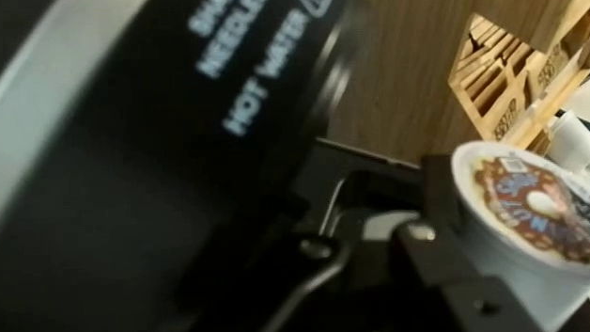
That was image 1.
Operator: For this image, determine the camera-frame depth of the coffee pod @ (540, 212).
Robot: roughly 15.2 cm
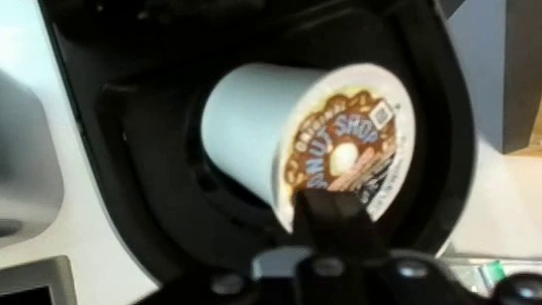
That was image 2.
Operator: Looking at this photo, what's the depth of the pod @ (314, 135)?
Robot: roughly 18.7 cm
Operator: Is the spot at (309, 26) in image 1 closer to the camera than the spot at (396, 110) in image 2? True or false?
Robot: true
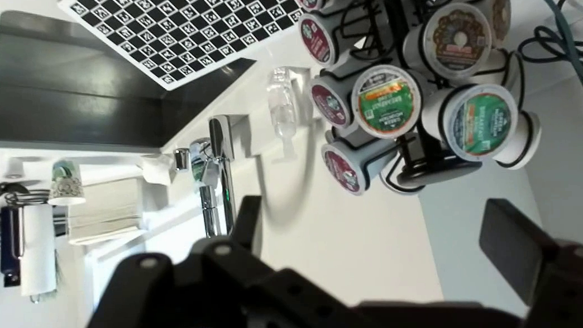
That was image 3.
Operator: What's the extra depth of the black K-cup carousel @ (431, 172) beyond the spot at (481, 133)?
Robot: roughly 4.9 cm
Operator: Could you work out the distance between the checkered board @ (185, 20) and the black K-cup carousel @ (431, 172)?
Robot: roughly 40.1 cm
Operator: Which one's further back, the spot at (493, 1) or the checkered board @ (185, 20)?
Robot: the checkered board @ (185, 20)
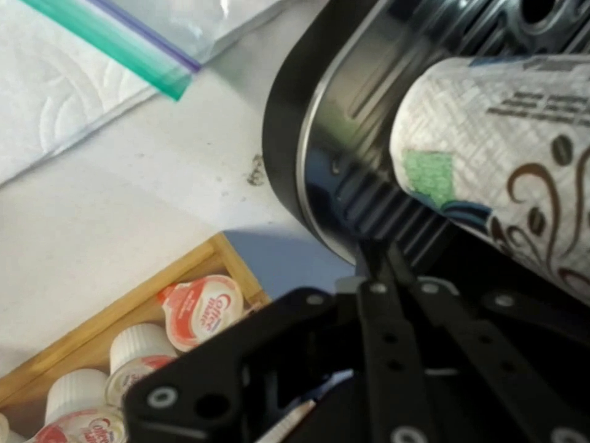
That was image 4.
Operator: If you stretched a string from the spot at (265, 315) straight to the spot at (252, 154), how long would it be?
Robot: roughly 10.7 cm
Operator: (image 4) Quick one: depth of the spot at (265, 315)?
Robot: roughly 11.3 cm
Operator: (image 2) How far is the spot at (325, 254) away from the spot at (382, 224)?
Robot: roughly 9.4 cm
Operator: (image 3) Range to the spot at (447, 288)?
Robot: roughly 62.8 cm
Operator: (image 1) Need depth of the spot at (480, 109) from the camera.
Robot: roughly 40.3 cm
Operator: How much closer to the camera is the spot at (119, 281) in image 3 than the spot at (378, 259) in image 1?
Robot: 2.7 cm
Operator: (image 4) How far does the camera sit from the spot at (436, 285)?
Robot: roughly 12.9 cm
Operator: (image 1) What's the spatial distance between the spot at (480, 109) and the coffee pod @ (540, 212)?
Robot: roughly 26.1 cm
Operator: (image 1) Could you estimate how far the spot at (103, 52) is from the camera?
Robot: roughly 9.7 cm
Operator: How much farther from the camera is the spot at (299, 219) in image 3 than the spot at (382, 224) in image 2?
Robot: 64.1 cm
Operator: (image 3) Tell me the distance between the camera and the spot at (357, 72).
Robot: roughly 32.3 cm
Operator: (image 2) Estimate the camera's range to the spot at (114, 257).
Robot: roughly 50.9 cm
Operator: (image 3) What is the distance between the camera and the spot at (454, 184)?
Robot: roughly 71.0 cm
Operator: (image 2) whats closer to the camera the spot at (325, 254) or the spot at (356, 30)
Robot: the spot at (325, 254)
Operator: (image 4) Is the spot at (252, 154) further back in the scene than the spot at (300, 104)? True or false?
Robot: true
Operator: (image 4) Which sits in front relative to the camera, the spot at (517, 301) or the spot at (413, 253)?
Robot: the spot at (517, 301)
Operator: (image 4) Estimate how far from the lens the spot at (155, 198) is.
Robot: roughly 19.2 cm
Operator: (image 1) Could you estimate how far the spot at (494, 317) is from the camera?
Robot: roughly 9.2 cm
